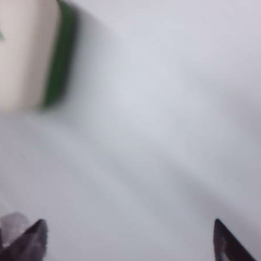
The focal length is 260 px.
Hey, is the mahjong at (x=12, y=47) within 20 cm of your fingertips right now? Write 1 for yes and 0 for no.
1
